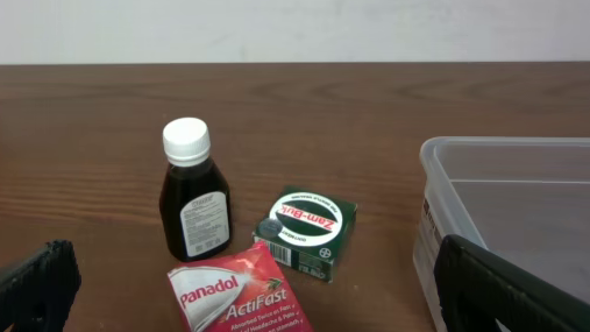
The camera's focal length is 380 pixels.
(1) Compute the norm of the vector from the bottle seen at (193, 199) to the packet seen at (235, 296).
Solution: 6.7 cm.
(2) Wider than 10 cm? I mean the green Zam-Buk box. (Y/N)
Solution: N.
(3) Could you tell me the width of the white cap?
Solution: 2.9 cm.
